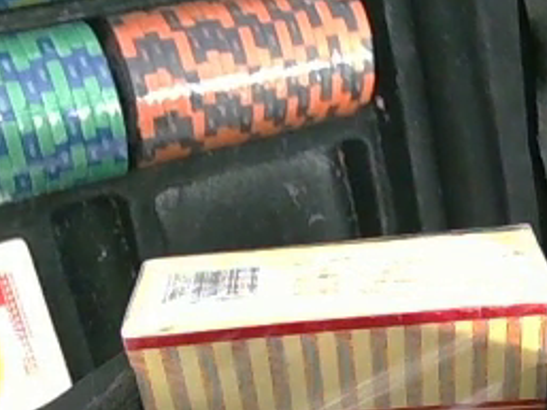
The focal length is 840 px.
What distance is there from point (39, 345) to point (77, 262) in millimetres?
24

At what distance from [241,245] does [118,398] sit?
0.147 metres

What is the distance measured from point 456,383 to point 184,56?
12.0cm

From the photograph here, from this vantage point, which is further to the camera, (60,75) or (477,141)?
(477,141)

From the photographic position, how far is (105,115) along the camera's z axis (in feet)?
0.682

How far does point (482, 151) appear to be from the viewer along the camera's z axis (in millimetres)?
235

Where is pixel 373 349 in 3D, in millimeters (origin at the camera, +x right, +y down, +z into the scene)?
(15, 22, 123)

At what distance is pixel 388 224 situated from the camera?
26.5cm

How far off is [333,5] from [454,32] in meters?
0.034

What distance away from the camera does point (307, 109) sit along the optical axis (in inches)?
9.09

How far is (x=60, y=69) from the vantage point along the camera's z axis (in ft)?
0.674

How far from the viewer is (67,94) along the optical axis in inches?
8.05

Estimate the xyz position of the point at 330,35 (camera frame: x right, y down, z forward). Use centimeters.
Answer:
(1.6, -4.5, 22.6)

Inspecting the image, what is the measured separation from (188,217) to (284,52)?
60 millimetres

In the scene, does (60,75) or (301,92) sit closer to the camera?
(60,75)

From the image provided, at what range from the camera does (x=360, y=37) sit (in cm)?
22.8

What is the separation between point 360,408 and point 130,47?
4.64 inches

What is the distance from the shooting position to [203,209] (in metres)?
0.255

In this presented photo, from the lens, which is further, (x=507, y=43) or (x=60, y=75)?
(x=507, y=43)

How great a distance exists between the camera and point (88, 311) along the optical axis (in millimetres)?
240

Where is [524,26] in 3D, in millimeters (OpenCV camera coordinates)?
(73, -52, 239)
